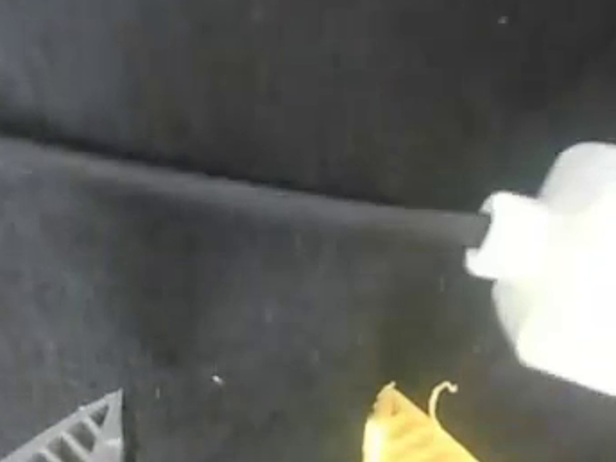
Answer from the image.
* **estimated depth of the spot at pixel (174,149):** 10.8 centimetres
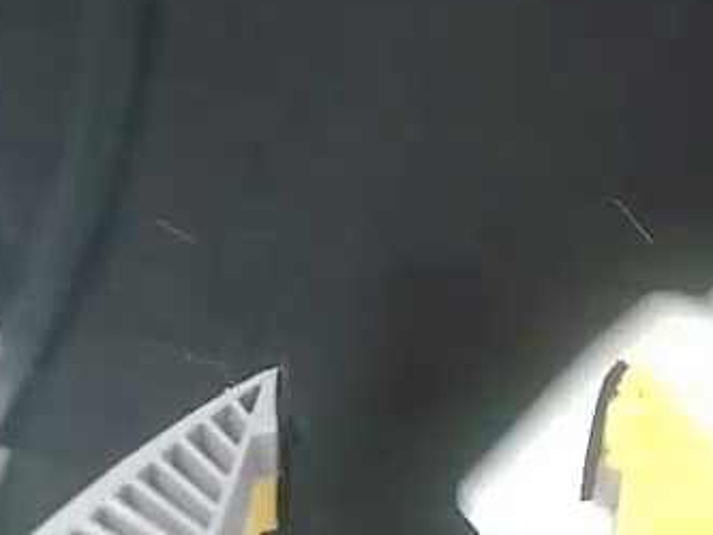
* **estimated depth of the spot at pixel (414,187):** 15.6 centimetres
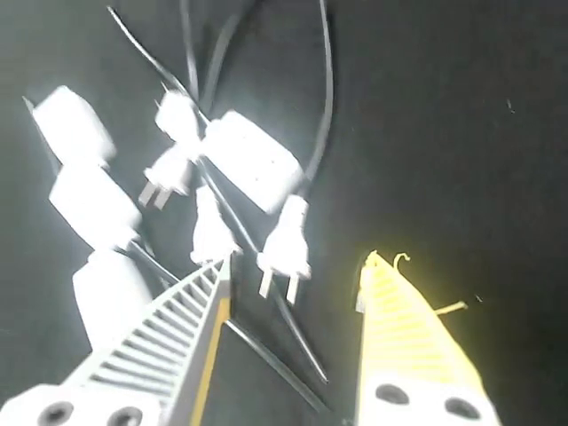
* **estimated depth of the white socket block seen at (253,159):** 20.4 centimetres
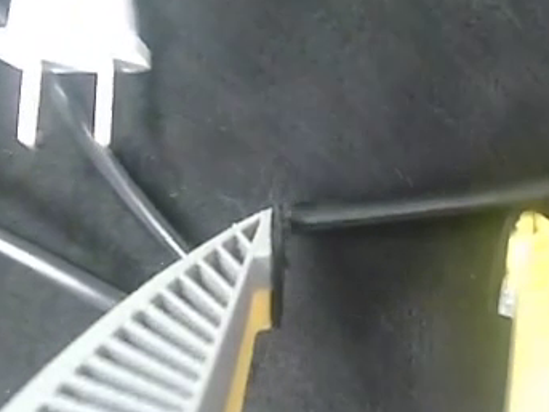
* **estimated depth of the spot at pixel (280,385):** 13.6 centimetres
